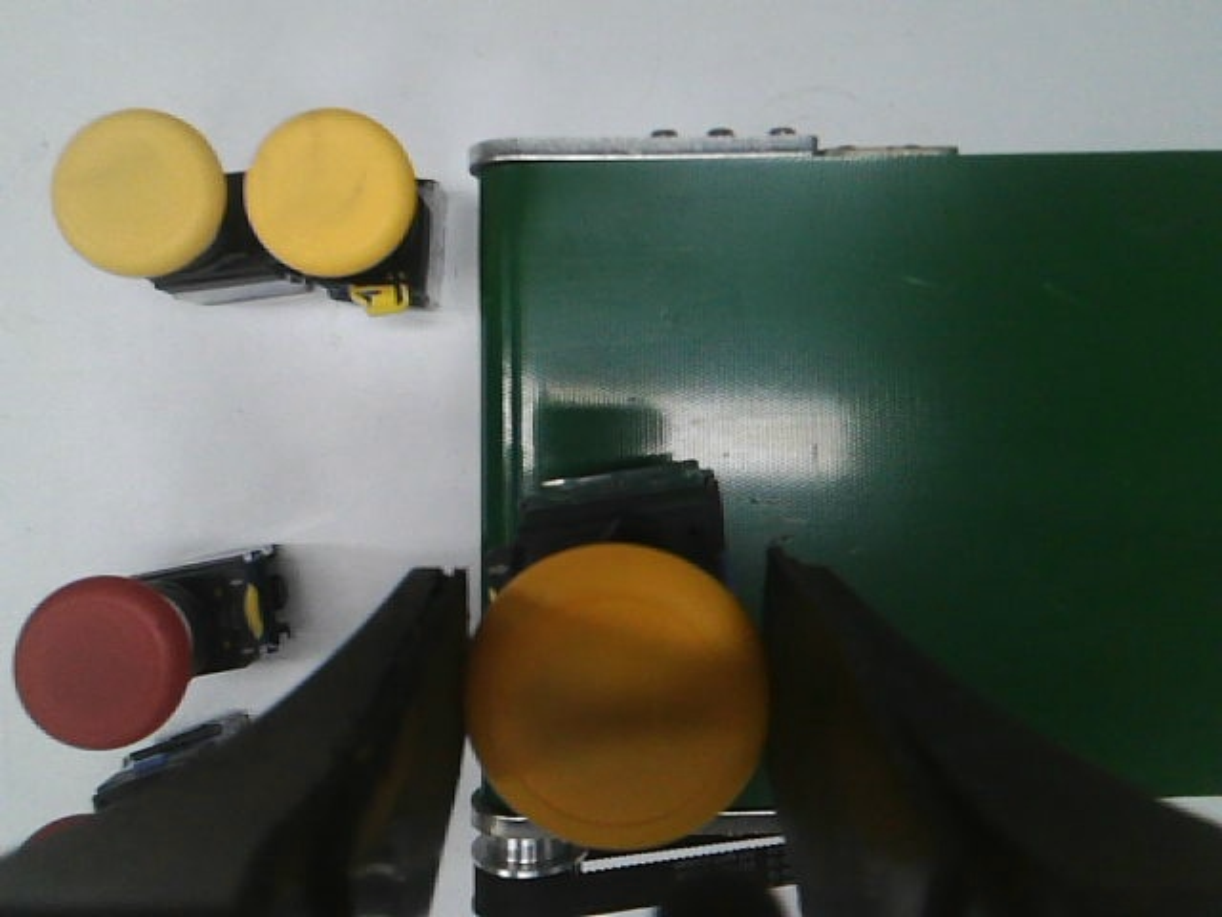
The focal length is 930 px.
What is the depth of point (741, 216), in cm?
21.6
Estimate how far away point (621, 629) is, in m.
0.117
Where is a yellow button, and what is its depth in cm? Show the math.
Pixel: (617, 677)
Edges: (616, 545), (616, 849)
Apparent size = 849 - 545 = 304 px
Real size ~ 3.7 cm
Distance from the camera = focal length * real size / apparent size = 930 * 3.7 / 304 = 11.3 cm
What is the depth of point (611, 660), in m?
0.116
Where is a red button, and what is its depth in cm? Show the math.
Pixel: (104, 673)
Edges: (16, 662), (191, 662)
Apparent size = 191 - 16 = 175 px
Real size ~ 3.8 cm
Distance from the camera = focal length * real size / apparent size = 930 * 3.8 / 175 = 20.2 cm
